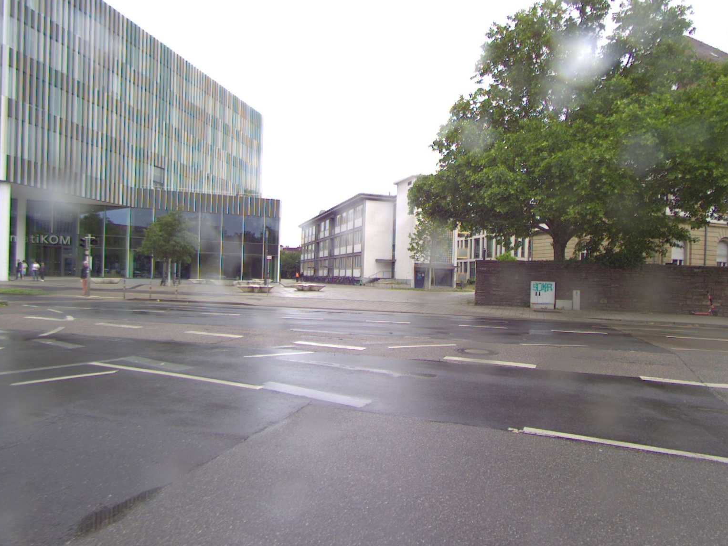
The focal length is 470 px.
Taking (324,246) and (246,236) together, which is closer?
(246,236)

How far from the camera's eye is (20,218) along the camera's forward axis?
4911 centimetres

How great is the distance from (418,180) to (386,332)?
18.6 meters

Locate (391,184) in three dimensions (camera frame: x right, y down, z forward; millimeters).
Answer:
(3479, -10838, 59815)

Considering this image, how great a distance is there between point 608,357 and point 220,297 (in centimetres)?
1917

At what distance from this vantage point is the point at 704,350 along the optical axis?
8.86m

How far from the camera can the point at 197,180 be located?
65388mm

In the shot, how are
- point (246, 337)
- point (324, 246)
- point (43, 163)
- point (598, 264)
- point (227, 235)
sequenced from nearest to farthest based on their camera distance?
1. point (246, 337)
2. point (598, 264)
3. point (43, 163)
4. point (227, 235)
5. point (324, 246)

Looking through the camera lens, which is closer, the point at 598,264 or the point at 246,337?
the point at 246,337

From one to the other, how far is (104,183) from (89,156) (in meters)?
2.99

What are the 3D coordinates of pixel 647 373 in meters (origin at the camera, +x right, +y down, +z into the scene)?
(4.16, 1.41, 6.84)

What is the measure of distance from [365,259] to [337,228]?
1230 cm

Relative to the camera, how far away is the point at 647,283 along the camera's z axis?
23.3m

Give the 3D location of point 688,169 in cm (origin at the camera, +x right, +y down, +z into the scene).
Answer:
(1373, -419, 1990)

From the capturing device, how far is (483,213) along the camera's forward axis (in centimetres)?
2920

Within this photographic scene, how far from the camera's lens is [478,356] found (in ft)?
25.3

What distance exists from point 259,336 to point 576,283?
19.7 m

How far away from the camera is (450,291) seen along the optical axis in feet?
103

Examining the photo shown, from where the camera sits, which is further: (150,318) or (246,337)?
(150,318)

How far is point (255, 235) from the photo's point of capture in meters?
58.0

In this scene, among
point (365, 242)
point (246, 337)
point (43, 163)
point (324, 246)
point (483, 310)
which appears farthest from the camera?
point (324, 246)

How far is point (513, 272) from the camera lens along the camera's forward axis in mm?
24620

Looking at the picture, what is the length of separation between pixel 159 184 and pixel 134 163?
11.5 ft
